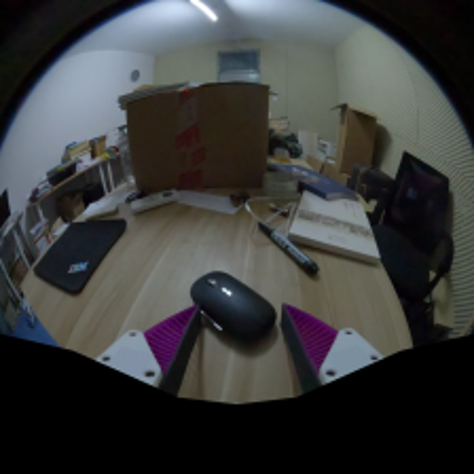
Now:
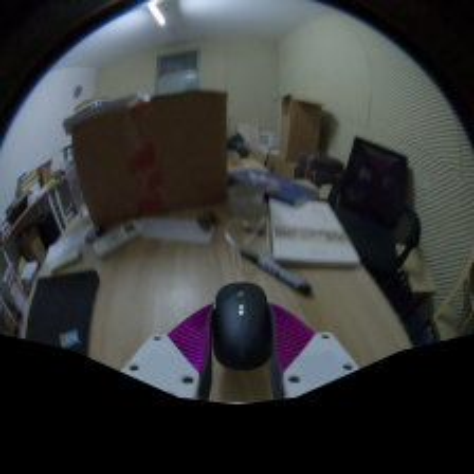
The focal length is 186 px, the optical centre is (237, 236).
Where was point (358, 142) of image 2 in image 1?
[407, 158]
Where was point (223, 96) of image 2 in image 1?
[265, 88]
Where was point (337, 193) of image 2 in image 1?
[382, 209]
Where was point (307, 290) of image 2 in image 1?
[313, 270]
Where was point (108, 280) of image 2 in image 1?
[134, 229]
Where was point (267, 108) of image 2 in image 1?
[327, 118]
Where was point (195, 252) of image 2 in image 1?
[218, 220]
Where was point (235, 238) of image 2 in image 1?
[258, 213]
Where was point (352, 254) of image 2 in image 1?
[373, 251]
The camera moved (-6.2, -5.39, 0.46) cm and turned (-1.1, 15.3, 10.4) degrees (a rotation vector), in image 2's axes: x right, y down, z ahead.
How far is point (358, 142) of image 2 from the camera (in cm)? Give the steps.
Same point in image 1: (407, 158)
Lens distortion: too large to triangulate
Depth ≈ 92.5 cm
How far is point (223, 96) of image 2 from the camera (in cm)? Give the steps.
Same point in image 1: (265, 88)
Lens distortion: too large to triangulate
Depth ≈ 34.0 cm
